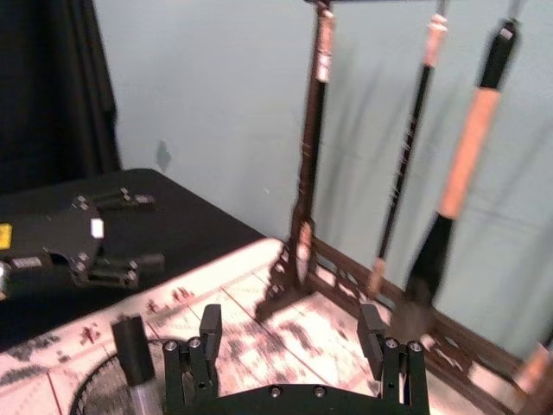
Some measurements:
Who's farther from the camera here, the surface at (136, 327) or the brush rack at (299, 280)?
brush rack at (299, 280)

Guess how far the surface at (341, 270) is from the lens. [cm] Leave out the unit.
35.3

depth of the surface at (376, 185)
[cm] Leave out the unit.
41.4

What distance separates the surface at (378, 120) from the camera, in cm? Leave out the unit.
38.9

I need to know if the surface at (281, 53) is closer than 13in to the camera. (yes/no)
no

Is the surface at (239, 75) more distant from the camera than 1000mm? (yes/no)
no

